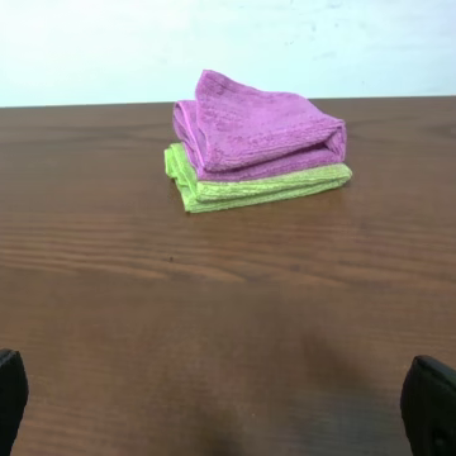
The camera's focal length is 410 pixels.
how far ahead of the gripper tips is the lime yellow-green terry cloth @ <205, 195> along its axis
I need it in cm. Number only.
27
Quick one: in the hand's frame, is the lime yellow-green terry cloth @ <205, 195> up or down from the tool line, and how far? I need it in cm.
6 down
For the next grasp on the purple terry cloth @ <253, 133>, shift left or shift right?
right
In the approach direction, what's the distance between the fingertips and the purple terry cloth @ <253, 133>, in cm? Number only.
30
